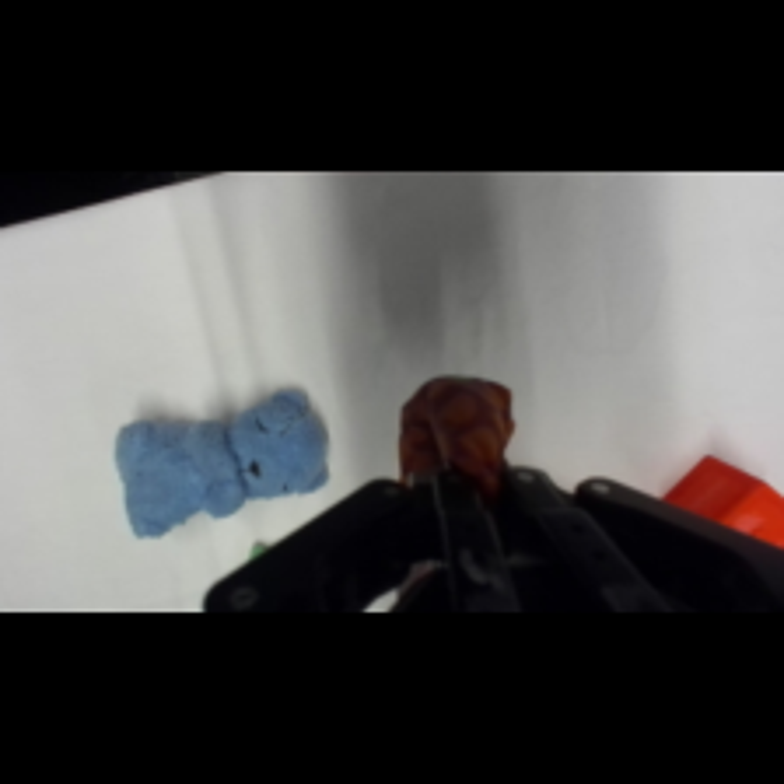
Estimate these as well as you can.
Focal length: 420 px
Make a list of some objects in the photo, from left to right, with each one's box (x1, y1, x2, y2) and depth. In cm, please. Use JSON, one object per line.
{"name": "blue teddy bear", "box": [116, 392, 329, 539], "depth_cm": 28.7}
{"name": "red block", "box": [665, 458, 784, 550], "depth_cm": 29.8}

